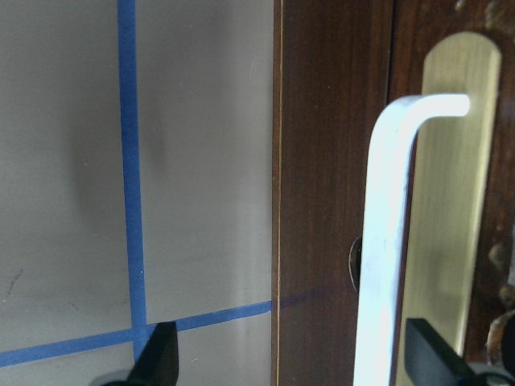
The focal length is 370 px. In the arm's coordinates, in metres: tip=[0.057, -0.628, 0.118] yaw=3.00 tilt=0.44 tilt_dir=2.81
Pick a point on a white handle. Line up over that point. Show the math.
White handle: at (385, 242)
Going straight down, the gripper lands at: (205, 245)
Offset right in the picture ≈ 0.019 m
Offset up in the picture ≈ 0.046 m
Picture right, in the arm's axes = (cos(yaw), sin(yaw)) = (cos(3.00), sin(3.00)) = (-0.990, 0.141)
Picture up, in the arm's axes = (-sin(yaw), cos(yaw)) = (-0.141, -0.990)
Move = offset right * picture right + offset up * picture up = 0.019 * (-0.990, 0.141) + 0.046 * (-0.141, -0.990) = (-0.025, -0.043) m
New position = tip + move = (0.057, -0.628) + (-0.025, -0.043) = (0.032, -0.671) m
Distance to move = sqrt((-0.025)^2 + (-0.043)^2) = 0.050 m
Lined up before the move (within 0.02 m)? 0.050 >= 0.02, so no
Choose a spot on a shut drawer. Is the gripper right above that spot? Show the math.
Shut drawer: at (409, 33)
Going straight down, the gripper lands at: (205, 245)
Offset right in the picture ≈ 0.053 m
Offset up in the picture ≈ 0.122 m
Picture right, in the arm's axes = (cos(yaw), sin(yaw)) = (cos(3.00), sin(3.00)) = (-0.990, 0.141)
Picture up, in the arm's axes = (-sin(yaw), cos(yaw)) = (-0.141, -0.990)
Move = offset right * picture right + offset up * picture up = 0.053 * (-0.990, 0.141) + 0.122 * (-0.141, -0.990) = (-0.070, -0.113) m
New position = tip + move = (0.057, -0.628) + (-0.070, -0.113) = (-0.013, -0.741) m
Distance to move = sqrt((-0.070)^2 + (-0.113)^2) = 0.133 m
Lined up (within 0.02 m)? 0.133 >= 0.02, so no
